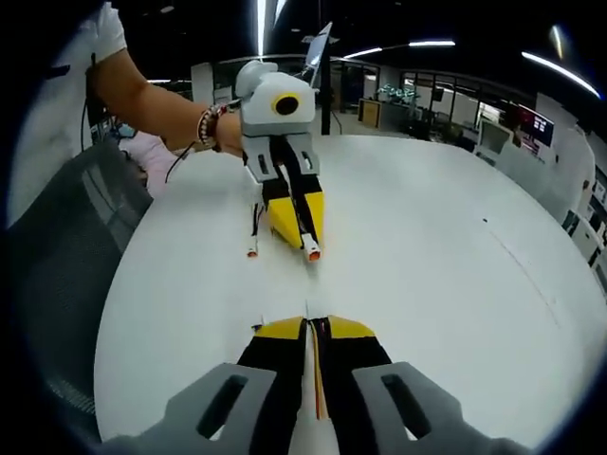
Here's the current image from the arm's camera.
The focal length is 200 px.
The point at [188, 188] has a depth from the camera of 0.330m.
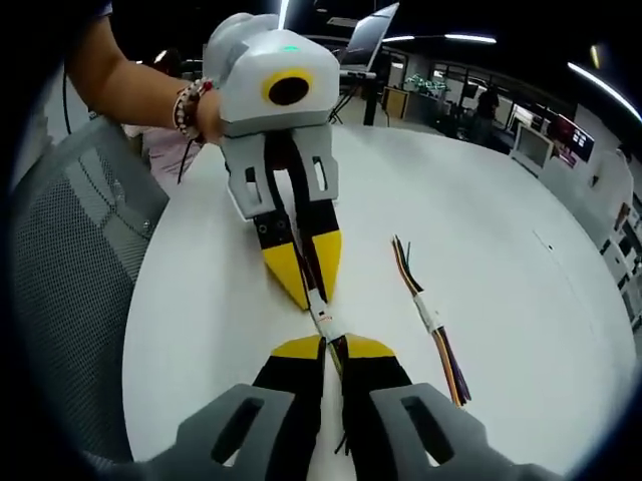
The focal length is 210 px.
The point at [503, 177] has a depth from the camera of 0.413m.
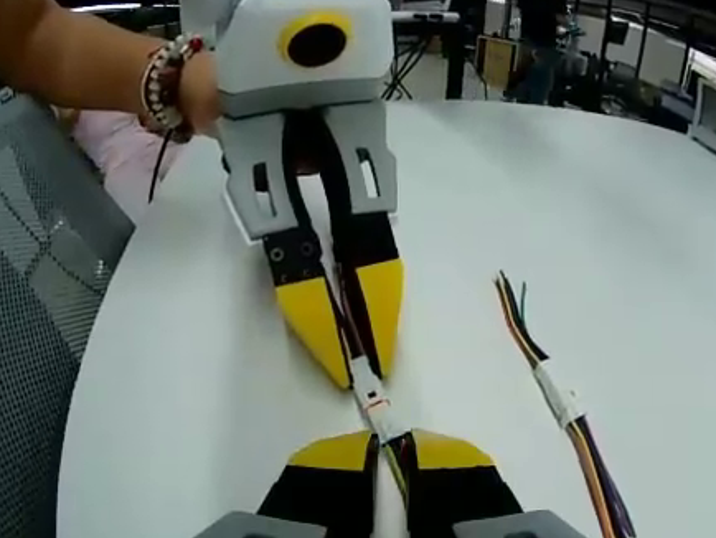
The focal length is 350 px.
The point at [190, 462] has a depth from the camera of 0.121m.
